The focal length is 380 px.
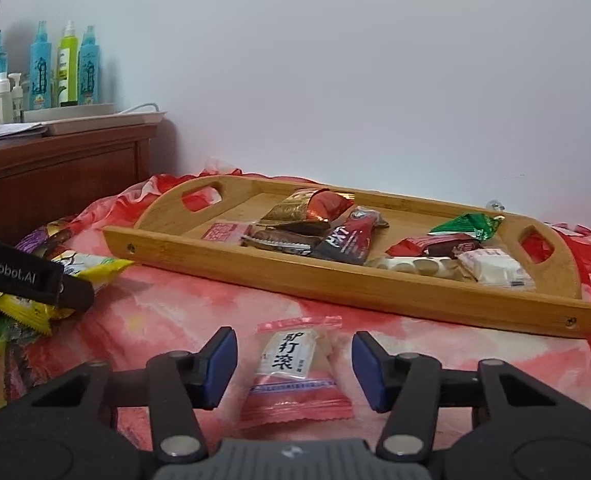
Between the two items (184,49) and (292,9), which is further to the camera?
(184,49)

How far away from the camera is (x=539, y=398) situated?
6.7 centimetres

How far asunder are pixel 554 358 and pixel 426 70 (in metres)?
0.54

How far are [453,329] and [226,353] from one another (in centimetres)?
15.2

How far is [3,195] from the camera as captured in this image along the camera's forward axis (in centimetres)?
35.5

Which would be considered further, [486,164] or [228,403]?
[486,164]

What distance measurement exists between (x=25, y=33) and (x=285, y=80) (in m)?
0.77

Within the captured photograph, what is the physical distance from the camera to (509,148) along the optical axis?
22.74 inches

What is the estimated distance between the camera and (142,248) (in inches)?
10.60

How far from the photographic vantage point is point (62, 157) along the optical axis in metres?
0.45

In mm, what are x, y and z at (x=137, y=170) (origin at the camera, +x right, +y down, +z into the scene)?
(-279, -124, 626)

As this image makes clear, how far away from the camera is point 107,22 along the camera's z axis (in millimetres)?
676

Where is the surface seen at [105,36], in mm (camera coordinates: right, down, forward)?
(-423, -457, 688)

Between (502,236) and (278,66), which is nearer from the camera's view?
(502,236)

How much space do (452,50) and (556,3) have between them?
0.784 feet

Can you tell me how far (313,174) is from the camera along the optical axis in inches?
26.93

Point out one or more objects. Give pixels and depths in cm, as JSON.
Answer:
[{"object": "yellow packet", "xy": [92, 270], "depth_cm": 21.1}, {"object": "pink candy packet", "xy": [294, 370], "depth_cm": 15.4}, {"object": "bed", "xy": [451, 353], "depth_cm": 19.0}, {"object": "bamboo tray", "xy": [369, 284], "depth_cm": 22.4}]

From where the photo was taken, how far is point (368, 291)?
22.6 cm
